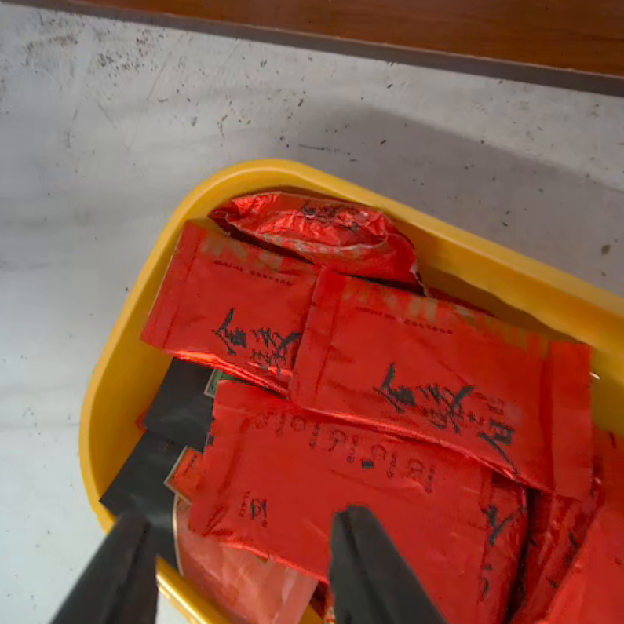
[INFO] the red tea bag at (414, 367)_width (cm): 5.1
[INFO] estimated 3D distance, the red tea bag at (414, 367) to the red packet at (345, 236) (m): 0.053
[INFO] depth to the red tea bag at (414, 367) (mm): 200
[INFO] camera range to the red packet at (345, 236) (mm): 204
